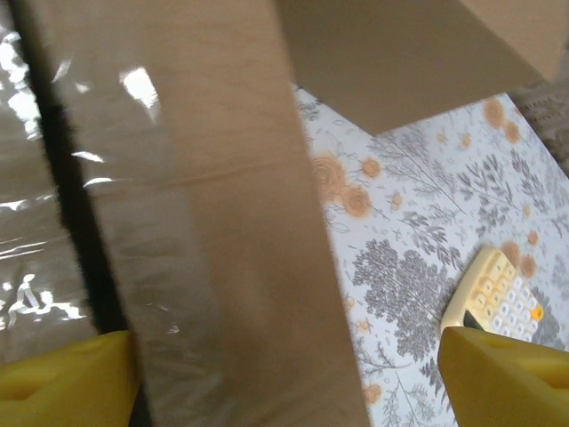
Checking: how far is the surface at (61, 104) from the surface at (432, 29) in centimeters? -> 19.5
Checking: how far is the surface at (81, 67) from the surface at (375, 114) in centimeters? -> 25.8
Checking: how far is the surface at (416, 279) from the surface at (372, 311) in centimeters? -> 6.5
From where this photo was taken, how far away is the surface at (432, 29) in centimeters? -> 19.9
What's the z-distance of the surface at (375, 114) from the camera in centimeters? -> 31.0
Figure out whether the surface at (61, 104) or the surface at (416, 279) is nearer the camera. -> surface at (61, 104)
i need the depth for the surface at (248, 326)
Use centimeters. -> 11.0
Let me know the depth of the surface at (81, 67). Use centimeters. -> 9.6
